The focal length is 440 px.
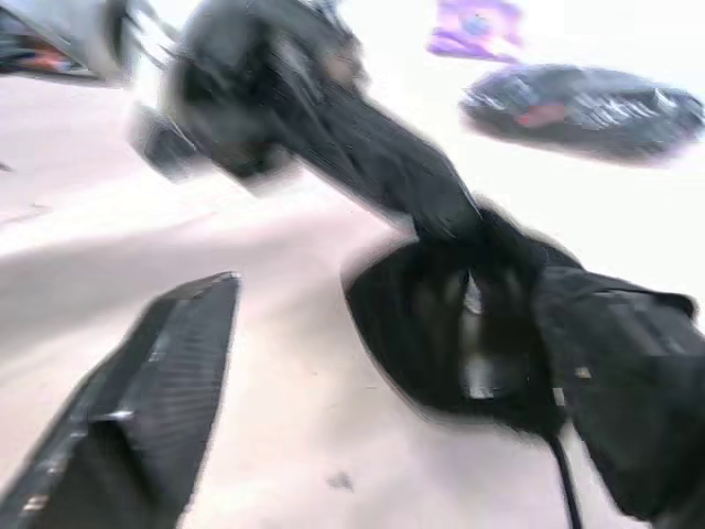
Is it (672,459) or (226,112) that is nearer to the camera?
(672,459)

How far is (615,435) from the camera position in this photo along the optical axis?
0.232 feet

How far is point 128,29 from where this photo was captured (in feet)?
0.49

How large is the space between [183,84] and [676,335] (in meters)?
0.15

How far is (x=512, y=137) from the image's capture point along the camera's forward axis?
386mm

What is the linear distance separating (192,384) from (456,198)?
93 millimetres

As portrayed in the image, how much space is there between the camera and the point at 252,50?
130 millimetres

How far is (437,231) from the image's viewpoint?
13.4 centimetres

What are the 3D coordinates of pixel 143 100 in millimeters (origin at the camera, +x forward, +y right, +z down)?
(154, -72, -58)

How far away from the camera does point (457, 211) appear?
0.431 ft

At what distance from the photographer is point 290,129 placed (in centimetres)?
13.5

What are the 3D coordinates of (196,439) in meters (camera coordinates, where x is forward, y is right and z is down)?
(0.072, -0.025, 0.029)

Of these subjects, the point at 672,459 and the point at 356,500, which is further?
the point at 356,500

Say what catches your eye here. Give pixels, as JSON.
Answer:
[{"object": "metal cup", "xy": [472, 335]}]

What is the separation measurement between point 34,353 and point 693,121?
0.45 metres

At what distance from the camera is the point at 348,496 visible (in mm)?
142

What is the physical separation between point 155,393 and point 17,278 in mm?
216
